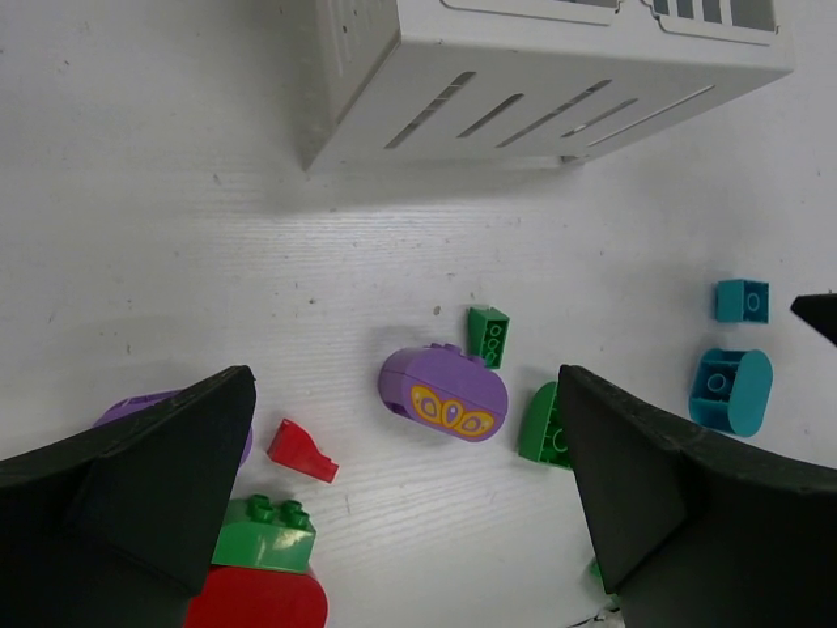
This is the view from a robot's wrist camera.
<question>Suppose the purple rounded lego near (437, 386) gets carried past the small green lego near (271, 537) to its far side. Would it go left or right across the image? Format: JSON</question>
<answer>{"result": "left"}</answer>
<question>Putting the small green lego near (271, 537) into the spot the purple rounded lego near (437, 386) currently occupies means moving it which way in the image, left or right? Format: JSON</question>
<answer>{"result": "right"}</answer>
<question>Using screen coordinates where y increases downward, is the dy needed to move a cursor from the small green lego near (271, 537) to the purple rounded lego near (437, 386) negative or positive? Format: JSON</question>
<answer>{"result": "negative"}</answer>
